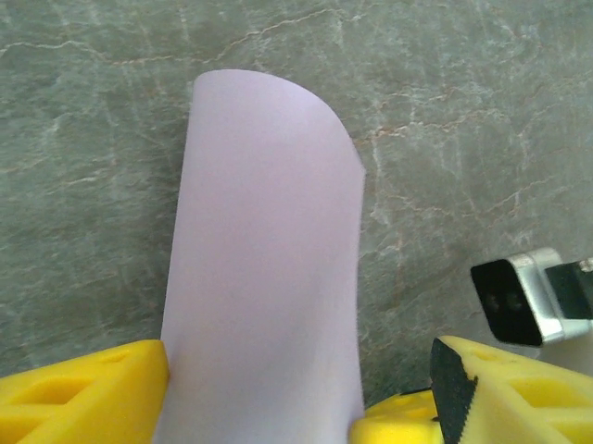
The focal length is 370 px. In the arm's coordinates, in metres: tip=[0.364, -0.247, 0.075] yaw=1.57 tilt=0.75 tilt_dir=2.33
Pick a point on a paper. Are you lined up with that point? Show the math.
Paper: pixel (264, 258)
Where the gripper would land if lowered straight down: (263, 341)
Error right in the picture ≈ 0.001 m
Error up in the picture ≈ 0.025 m
Picture right, in the arm's axes = (cos(yaw), sin(yaw)) = (cos(1.57), sin(1.57)) = (0.001, 1.000)
Picture up, in the arm's axes = (-sin(yaw), cos(yaw)) = (-1.000, 0.001)
Move = error right × picture right + error up × picture up = 0.001 × (0.001, 1.000) + 0.025 × (-1.000, 0.001) = (-0.025, 0.001) m
Target = tip + move = (0.364, -0.247) + (-0.025, 0.001) = (0.339, -0.246) m
Length of the move = √((-0.025)² + 0.001²) = 0.025 m
Lined up (within 0.02 m)? 0.025 ≥ 0.02, so no
